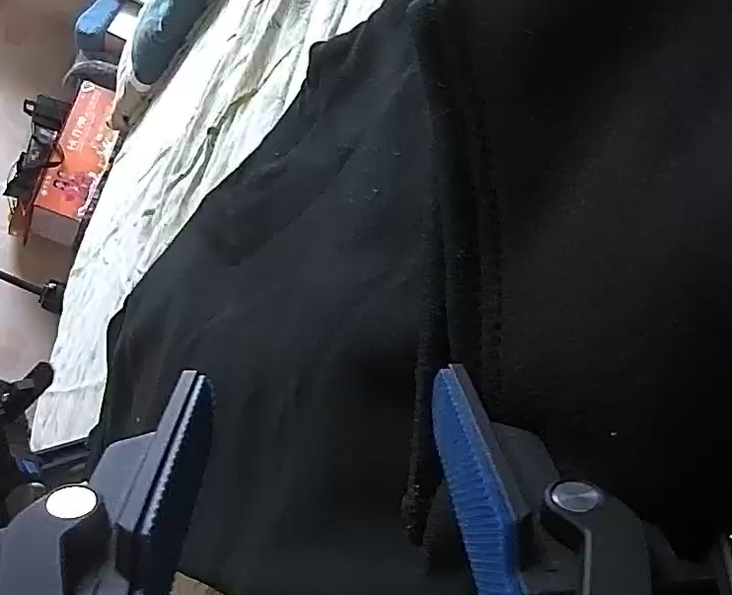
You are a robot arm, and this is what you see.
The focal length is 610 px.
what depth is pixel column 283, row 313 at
22.7 cm
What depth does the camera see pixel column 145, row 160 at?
88.5 cm
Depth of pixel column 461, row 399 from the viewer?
10.6 cm
